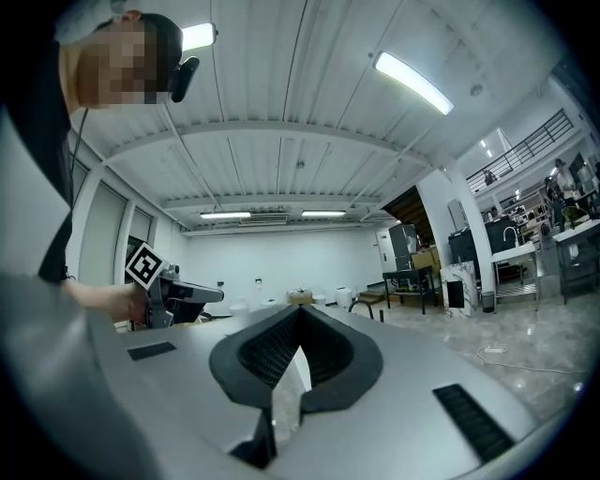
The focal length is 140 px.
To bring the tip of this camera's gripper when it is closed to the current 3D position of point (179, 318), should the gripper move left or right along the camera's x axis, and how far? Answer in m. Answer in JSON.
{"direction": "left", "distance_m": 0.221}

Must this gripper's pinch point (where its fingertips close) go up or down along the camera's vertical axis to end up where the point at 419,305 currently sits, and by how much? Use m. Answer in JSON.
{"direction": "down", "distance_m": 1.512}

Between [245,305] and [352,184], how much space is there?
4203 millimetres

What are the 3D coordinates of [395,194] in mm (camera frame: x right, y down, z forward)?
(2426, -1035, 3178)

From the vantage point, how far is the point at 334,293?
434.5cm

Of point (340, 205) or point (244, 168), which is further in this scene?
point (340, 205)

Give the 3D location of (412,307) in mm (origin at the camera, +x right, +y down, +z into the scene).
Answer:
(2485, 1614, 2482)

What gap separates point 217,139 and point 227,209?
6.956ft

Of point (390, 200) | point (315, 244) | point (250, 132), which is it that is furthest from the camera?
point (315, 244)

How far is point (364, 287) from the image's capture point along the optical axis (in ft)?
15.03

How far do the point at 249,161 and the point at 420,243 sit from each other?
19.023ft

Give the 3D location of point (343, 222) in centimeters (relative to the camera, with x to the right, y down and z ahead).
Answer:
(149.4, -42.4, 479.7)

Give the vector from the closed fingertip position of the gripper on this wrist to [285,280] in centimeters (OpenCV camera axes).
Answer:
(-45.7, 135.6, 410.0)

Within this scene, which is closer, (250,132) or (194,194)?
(250,132)

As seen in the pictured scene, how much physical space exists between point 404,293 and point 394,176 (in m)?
2.68

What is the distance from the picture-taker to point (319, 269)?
447.9cm

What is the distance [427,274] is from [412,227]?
5.237 ft

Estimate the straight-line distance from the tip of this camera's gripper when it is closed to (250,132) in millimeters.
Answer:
1930

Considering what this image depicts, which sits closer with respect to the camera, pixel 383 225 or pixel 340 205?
pixel 340 205

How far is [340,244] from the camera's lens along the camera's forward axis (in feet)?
15.97

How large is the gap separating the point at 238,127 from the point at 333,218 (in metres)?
4.02

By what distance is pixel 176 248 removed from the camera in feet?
10.85

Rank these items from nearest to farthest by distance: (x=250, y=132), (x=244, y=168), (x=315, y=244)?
(x=250, y=132), (x=244, y=168), (x=315, y=244)

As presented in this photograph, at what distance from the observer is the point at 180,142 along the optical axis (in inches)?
48.90

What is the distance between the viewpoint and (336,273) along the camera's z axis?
4.54 metres

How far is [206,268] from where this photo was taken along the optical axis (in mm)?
3851

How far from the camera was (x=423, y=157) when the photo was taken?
208.9cm
